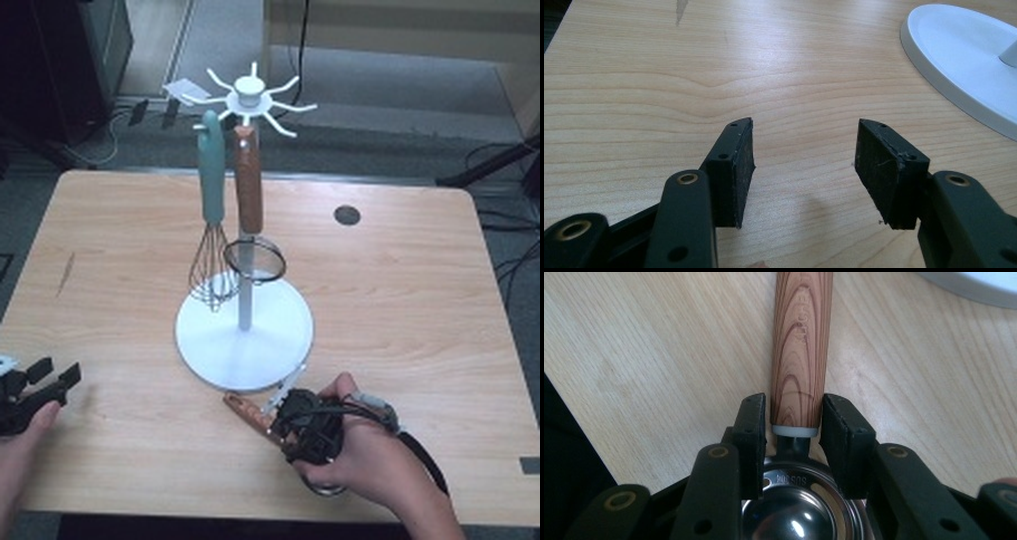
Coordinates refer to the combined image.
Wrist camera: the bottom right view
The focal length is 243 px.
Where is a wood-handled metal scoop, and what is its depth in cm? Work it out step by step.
Pixel: (802, 344)
Edges: (773, 352), (826, 355)
Size in pixels = √((826 − 773)² + (355 − 352)²) = 53 px
True size ≈ 2.0 cm
Distance = focal length × true size / size in pixels = 243 × 2.0 / 53 = 9.2 cm
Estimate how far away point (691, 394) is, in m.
0.117
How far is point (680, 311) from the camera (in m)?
0.113
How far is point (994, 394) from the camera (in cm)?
11.5
